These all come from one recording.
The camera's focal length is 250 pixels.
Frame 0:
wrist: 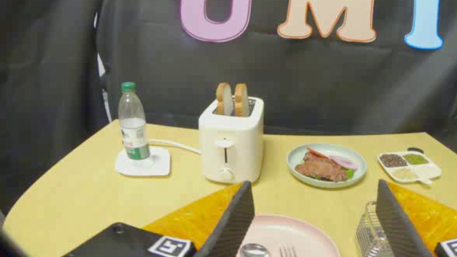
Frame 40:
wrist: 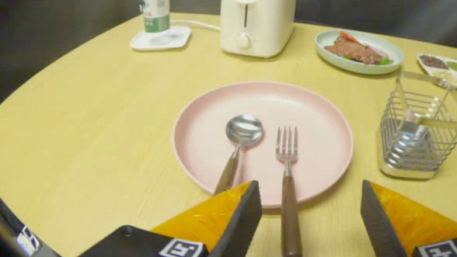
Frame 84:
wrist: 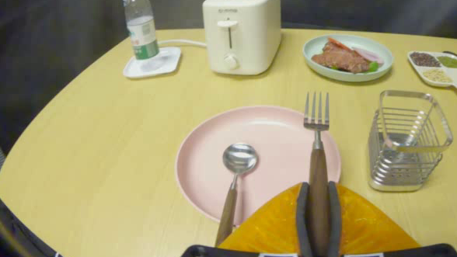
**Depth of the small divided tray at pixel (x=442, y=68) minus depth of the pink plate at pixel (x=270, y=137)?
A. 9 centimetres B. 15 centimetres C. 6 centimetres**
C.

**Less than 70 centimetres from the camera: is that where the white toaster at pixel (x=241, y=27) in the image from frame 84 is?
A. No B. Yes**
B.

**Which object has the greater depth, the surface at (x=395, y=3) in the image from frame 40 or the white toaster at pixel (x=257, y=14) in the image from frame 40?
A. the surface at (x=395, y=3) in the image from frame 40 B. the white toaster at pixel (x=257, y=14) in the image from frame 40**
A.

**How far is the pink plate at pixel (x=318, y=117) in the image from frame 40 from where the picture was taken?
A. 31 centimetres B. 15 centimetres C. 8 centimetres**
A.

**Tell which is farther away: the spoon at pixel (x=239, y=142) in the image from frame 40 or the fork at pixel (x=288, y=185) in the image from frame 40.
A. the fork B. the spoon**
B.

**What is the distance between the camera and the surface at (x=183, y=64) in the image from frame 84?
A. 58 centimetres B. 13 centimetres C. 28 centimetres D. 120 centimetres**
A.

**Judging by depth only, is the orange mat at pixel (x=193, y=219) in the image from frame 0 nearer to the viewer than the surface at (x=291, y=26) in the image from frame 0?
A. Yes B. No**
A.

